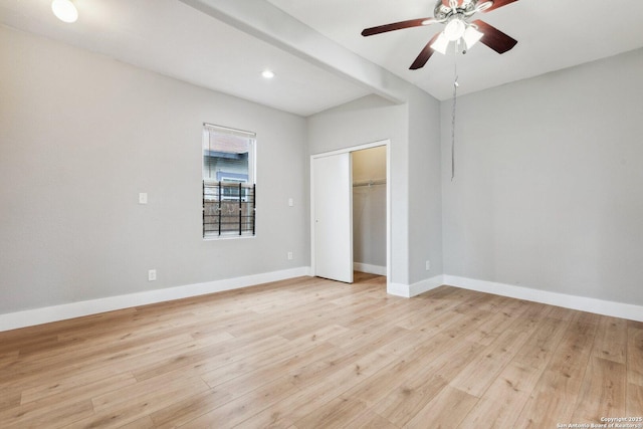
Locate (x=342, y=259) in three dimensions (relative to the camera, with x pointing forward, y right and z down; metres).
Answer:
(4.55, 0.32, 0.69)

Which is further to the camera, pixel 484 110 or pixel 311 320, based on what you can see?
pixel 484 110

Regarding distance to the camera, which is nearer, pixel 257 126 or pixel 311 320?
pixel 311 320

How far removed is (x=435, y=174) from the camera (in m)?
4.23

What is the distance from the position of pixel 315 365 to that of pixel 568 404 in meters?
1.47

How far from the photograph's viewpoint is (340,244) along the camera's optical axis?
4570mm

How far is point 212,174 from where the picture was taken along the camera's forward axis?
3.97 metres

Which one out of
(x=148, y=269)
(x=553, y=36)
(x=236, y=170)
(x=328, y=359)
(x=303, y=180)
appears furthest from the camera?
(x=303, y=180)

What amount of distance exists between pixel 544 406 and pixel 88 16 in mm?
4244

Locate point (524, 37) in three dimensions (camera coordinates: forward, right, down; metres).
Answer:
(2.73, 1.88, -1.63)

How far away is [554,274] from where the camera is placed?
11.1 ft

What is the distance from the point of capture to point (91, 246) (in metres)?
3.03

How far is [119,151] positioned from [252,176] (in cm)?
167

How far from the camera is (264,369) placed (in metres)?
2.02

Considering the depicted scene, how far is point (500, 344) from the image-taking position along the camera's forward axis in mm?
2406

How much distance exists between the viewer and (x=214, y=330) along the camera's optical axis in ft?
8.83

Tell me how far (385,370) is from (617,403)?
1.26m

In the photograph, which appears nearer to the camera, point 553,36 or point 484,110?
point 553,36

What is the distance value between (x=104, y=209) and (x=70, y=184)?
1.21ft

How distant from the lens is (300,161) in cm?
497

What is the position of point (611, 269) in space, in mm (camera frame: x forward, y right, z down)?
(3039, 2975, 567)

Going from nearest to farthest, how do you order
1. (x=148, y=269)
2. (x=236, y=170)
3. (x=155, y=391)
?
(x=155, y=391) < (x=148, y=269) < (x=236, y=170)

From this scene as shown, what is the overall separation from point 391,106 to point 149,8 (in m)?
2.73
